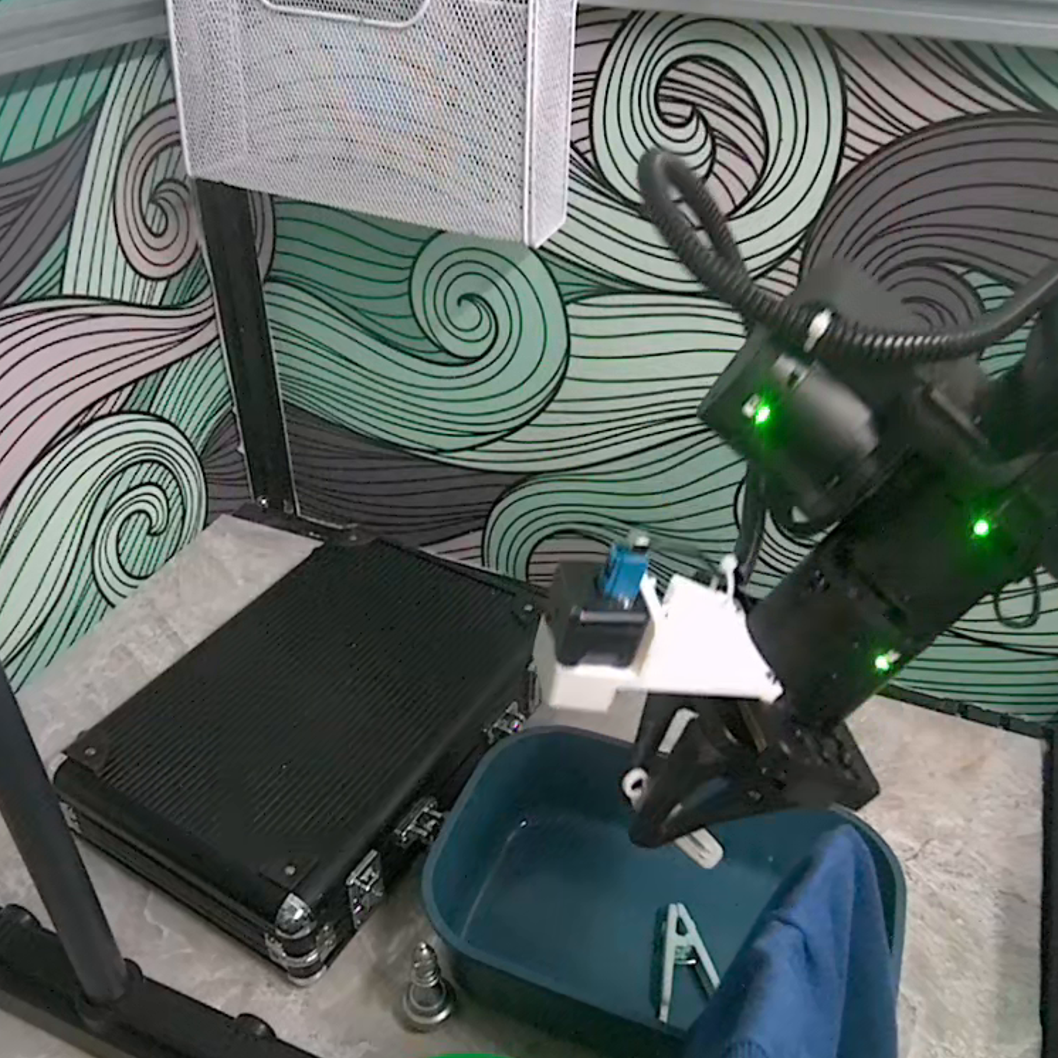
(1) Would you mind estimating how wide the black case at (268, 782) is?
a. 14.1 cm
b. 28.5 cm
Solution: b. 28.5 cm
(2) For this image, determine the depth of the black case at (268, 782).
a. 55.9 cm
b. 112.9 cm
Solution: a. 55.9 cm
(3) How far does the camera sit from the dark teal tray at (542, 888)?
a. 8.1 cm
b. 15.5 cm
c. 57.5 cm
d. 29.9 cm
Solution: c. 57.5 cm
